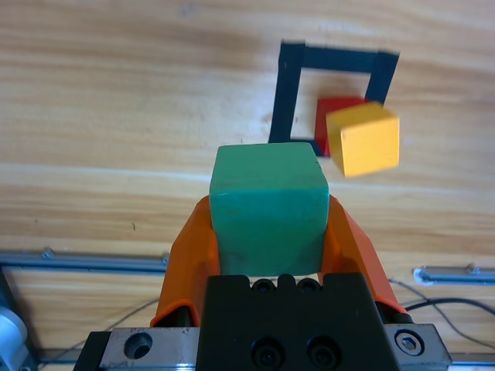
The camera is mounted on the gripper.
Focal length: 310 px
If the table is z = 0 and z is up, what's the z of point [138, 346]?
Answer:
Roughly 22.8 cm
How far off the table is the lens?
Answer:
Roughly 27.4 cm
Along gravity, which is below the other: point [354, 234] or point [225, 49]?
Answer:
Point [225, 49]
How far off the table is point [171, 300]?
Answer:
Roughly 21.6 cm
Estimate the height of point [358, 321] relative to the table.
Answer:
Roughly 23.2 cm
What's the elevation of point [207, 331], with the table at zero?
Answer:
Roughly 23.3 cm
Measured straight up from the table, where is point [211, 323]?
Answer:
Roughly 23.1 cm
